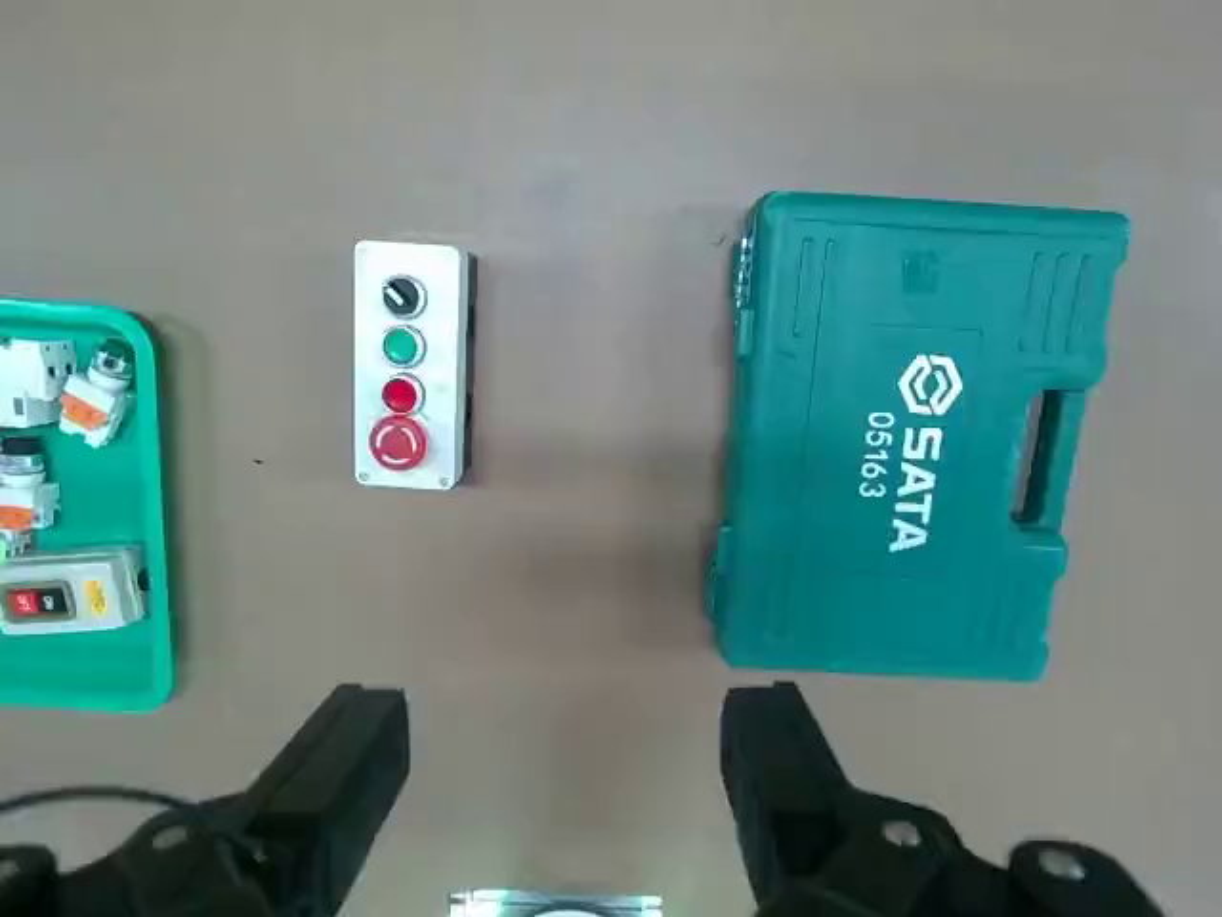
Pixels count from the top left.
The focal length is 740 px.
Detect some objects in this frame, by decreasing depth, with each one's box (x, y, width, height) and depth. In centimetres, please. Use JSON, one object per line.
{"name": "green plastic tray", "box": [0, 298, 174, 415], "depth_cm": 59.8}
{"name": "white orange electrical switch", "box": [0, 436, 59, 122], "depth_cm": 57.4}
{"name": "white orange electrical switch", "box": [59, 340, 75, 107], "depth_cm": 55.6}
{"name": "teal plastic tool case", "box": [706, 193, 422, 487], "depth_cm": 50.7}

